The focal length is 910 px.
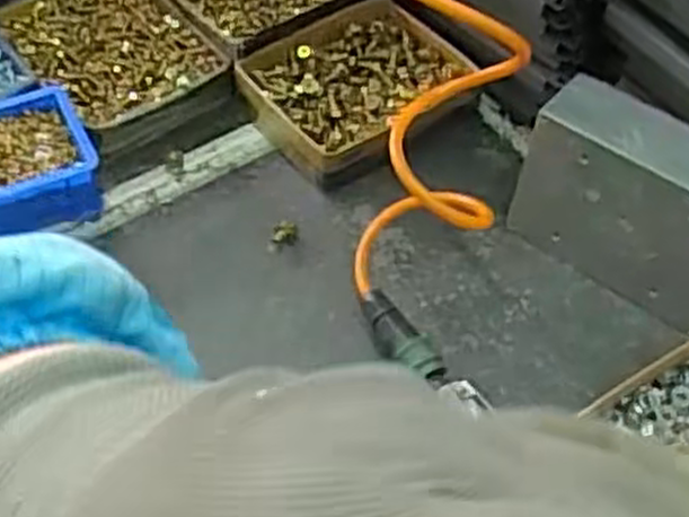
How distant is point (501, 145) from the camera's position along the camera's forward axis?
756mm

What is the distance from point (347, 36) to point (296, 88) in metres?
0.074

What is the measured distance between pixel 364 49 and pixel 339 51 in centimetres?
2.4

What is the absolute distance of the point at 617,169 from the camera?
1.977ft

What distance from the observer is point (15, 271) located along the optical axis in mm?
225

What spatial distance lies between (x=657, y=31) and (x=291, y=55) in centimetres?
30.0

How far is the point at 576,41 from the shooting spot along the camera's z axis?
0.689 metres

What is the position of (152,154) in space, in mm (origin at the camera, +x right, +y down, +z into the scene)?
(-157, -86, 735)

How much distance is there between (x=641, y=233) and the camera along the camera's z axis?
62.8 centimetres

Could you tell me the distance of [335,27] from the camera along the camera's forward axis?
782 millimetres

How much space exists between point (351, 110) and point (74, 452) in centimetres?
61.4

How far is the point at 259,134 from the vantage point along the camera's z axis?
30.02 inches

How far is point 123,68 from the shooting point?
29.81 inches

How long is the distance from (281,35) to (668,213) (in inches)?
13.93

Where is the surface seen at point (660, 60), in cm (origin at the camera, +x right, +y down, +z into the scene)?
(23.4, -14.7, 66.5)

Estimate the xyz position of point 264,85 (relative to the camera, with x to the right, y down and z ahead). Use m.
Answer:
(-0.067, -0.146, 0.754)

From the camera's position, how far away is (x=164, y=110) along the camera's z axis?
2.415ft

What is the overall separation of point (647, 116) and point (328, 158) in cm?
23.6
